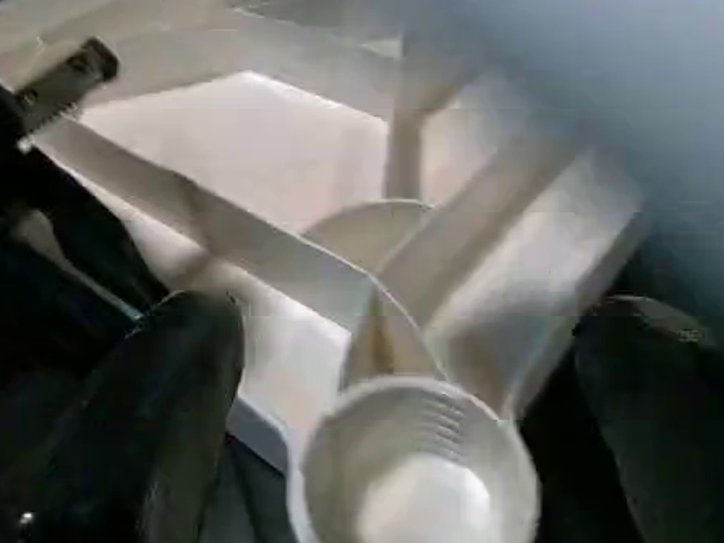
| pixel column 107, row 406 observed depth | 7 cm. |
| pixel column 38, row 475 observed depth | 6 cm. |
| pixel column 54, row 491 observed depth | 6 cm. |
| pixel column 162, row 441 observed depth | 7 cm. |
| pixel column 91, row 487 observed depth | 6 cm. |
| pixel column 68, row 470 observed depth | 6 cm. |
